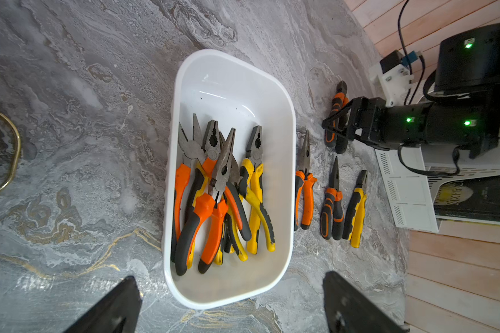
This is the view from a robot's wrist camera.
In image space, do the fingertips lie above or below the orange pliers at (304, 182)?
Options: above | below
below
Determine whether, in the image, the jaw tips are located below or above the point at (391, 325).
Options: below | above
above
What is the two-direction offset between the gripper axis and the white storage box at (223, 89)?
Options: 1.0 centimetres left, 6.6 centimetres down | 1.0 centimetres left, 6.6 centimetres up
1.0 centimetres left, 6.6 centimetres up
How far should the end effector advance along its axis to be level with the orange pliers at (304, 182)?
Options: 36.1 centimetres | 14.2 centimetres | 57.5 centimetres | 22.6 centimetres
22.6 centimetres
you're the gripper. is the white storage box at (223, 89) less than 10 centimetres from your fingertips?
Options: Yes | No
No
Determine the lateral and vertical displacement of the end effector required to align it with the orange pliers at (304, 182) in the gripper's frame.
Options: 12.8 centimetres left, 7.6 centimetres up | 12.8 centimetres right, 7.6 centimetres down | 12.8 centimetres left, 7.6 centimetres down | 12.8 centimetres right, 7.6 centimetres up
12.8 centimetres right, 7.6 centimetres down
